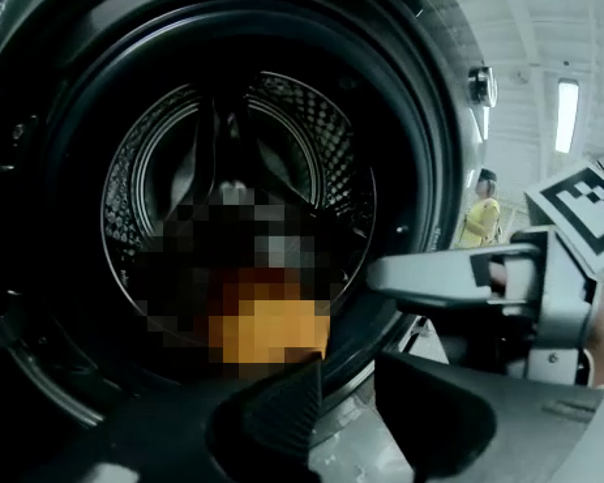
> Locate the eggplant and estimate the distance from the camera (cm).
I can't spot any eggplant.
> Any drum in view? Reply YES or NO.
YES.
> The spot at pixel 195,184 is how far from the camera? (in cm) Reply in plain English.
The camera is separated from the spot at pixel 195,184 by 46.7 centimeters.
